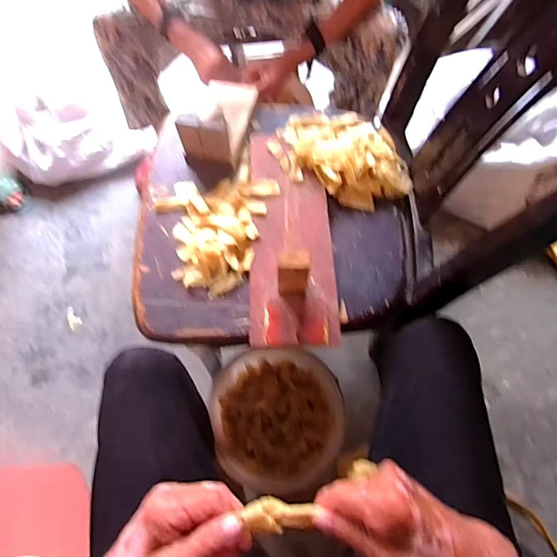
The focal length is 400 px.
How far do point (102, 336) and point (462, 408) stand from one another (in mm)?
818

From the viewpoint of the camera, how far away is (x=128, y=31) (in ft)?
2.535

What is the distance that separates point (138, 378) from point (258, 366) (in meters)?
0.354

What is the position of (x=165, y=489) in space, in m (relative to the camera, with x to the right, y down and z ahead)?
(-0.090, 0.165, 0.330)

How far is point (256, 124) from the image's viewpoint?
2.214 ft

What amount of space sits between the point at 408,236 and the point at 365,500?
39.5cm

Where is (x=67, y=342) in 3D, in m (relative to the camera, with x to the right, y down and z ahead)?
(-0.507, 0.150, 0.967)

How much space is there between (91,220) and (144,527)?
0.944m

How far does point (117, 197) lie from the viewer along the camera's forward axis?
3.613 feet

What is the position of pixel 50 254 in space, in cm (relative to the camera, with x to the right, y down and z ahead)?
(-60.1, -6.8, 104.1)

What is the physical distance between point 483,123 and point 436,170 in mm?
99

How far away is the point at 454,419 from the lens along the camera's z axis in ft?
1.509

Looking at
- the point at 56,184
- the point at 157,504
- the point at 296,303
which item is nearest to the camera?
the point at 157,504

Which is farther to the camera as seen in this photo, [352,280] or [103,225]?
[103,225]

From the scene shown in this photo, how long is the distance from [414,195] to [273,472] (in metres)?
0.543

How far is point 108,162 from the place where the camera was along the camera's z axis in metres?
1.093

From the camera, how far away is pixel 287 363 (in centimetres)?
82.5

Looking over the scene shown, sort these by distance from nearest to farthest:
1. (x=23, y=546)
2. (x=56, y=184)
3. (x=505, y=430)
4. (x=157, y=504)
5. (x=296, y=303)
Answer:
1. (x=157, y=504)
2. (x=296, y=303)
3. (x=23, y=546)
4. (x=505, y=430)
5. (x=56, y=184)

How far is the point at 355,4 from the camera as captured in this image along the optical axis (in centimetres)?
74.8

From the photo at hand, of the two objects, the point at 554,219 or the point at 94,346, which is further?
the point at 94,346

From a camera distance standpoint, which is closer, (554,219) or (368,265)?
(554,219)

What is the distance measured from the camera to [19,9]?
155.2 cm

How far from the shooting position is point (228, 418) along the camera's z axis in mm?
777
